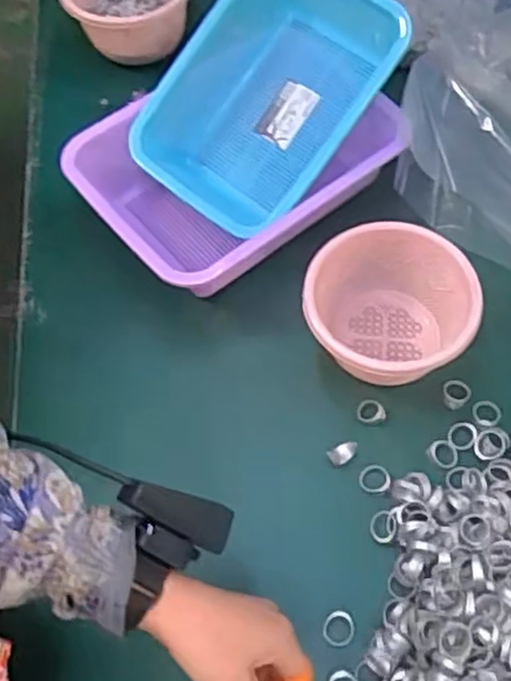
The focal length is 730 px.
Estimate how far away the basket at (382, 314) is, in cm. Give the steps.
Opposite edges: (301, 304), (483, 304)
Physical size ≈ 16.3 cm
Apparent size = 483 - 301 = 182 px
Depth = focal length · physical size / apparent size = 730 · 16.3 / 182 = 65.4 cm
